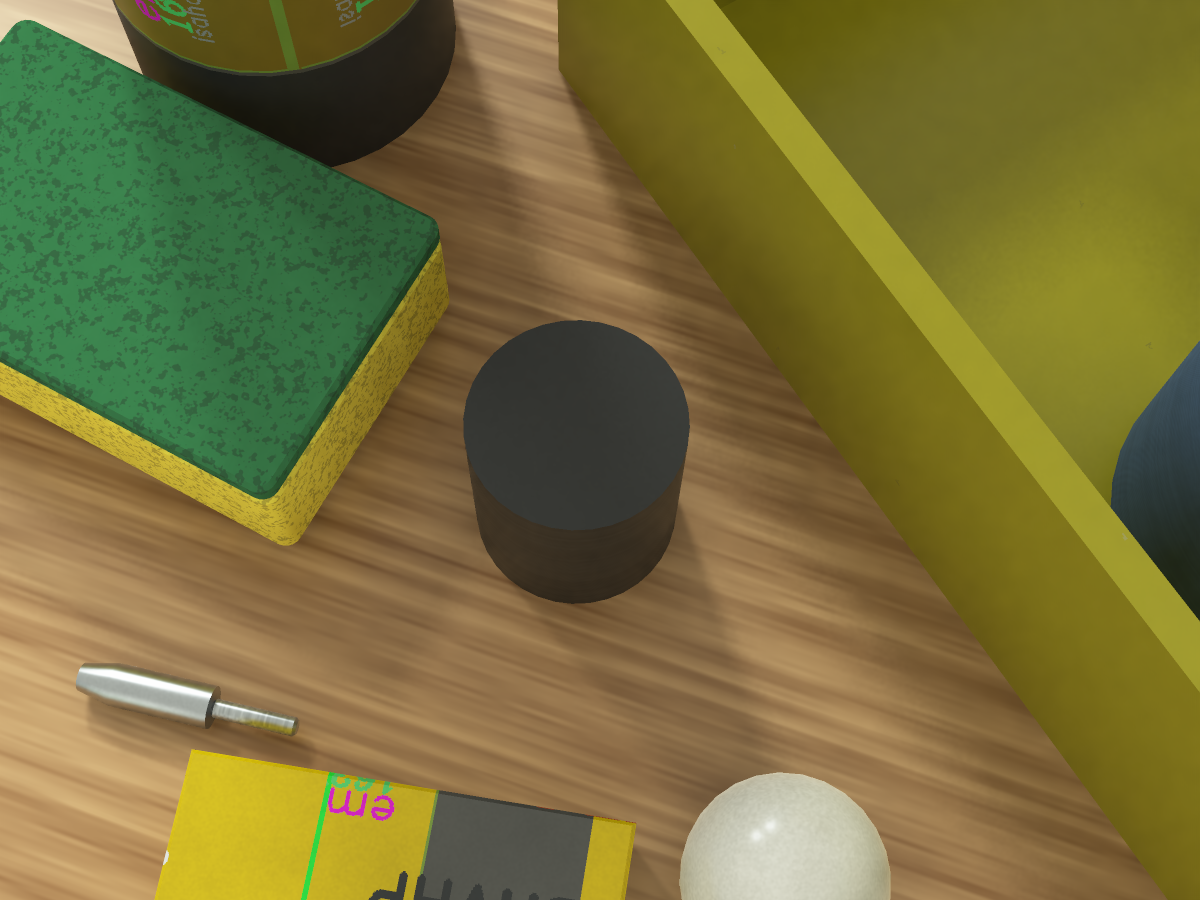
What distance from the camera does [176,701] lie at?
35.1 centimetres

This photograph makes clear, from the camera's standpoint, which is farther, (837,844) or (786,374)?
(786,374)

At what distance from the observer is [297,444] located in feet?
1.122

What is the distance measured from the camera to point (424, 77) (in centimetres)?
40.0

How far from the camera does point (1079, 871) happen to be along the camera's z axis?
1.146 ft

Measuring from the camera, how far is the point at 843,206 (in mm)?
319

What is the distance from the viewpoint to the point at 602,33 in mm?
376

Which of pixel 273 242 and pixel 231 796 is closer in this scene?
pixel 231 796

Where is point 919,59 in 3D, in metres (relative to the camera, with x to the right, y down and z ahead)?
(0.077, -0.094, 0.415)

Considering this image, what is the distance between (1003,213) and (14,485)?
0.230m

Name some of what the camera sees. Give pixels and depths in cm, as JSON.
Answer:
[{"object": "cylinder", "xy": [576, 459], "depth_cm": 32.7}]

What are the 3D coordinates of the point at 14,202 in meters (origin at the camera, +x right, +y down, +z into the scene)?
(-0.122, -0.051, 0.360)

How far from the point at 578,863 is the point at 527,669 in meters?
0.053

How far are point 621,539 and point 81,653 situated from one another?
119mm

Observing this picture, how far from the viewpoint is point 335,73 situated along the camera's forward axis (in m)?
0.373

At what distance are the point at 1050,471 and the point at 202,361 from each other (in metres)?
0.166

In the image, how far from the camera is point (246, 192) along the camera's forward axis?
1.186 ft

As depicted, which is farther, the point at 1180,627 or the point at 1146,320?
the point at 1146,320
